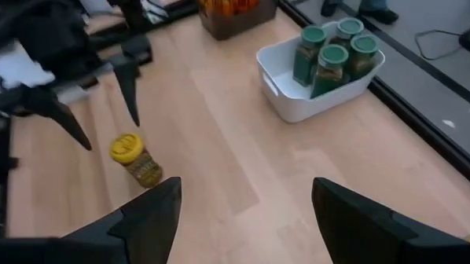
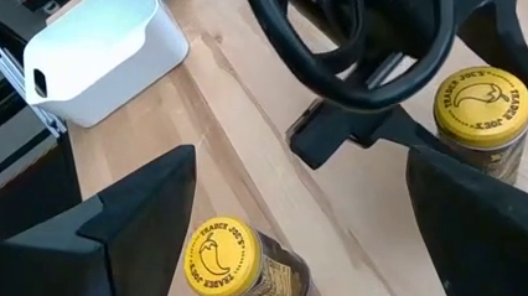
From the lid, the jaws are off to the left as seen in the photo.
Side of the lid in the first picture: right.
